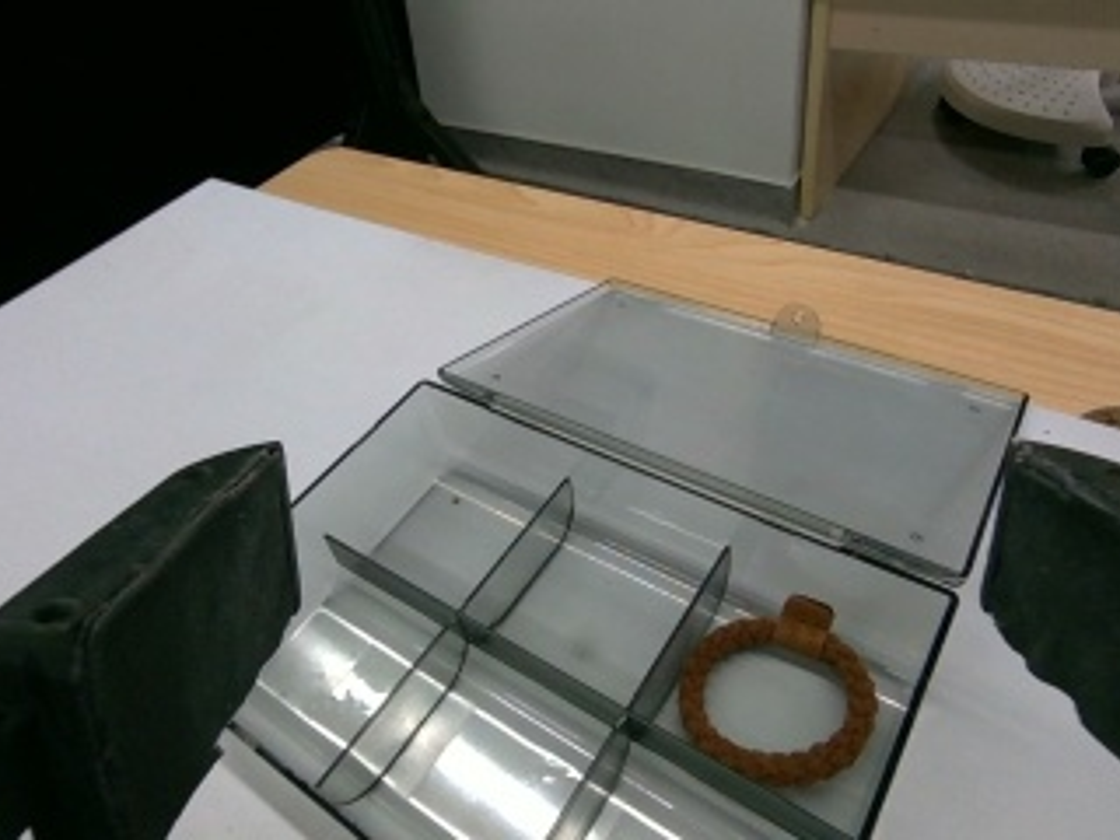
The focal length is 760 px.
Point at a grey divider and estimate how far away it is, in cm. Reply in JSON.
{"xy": [369, 754], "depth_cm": 22.3}
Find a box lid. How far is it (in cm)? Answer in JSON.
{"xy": [845, 439], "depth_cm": 27.8}
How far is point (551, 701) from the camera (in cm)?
22.7
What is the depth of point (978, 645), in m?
0.22
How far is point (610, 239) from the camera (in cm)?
44.4
